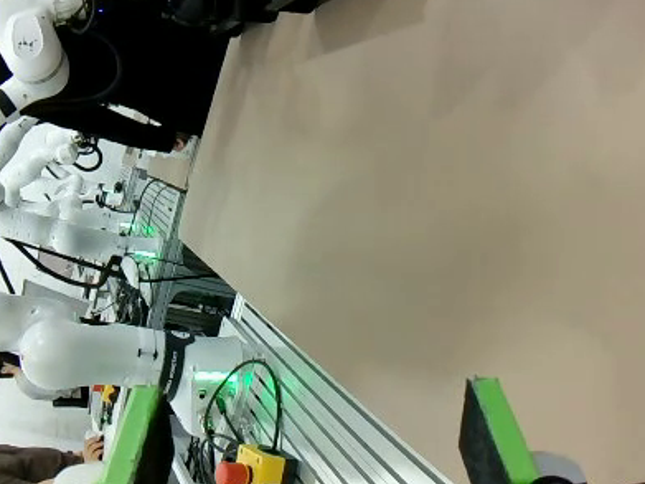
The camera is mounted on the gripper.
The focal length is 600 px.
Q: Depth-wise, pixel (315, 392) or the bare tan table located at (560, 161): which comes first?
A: Pretty sure it's the bare tan table located at (560, 161).
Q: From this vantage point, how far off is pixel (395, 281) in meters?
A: 0.445 m or so.
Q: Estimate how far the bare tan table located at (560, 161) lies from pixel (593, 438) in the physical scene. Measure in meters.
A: Just about 0.153 m.
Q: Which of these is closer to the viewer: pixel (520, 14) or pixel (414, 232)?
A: Should be pixel (520, 14).
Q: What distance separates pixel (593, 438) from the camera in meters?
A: Roughly 0.256 m from the viewpoint.
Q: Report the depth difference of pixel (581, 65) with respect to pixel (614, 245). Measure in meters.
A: Close to 0.042 m.
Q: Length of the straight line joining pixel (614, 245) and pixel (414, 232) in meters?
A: Looks like 0.181 m.
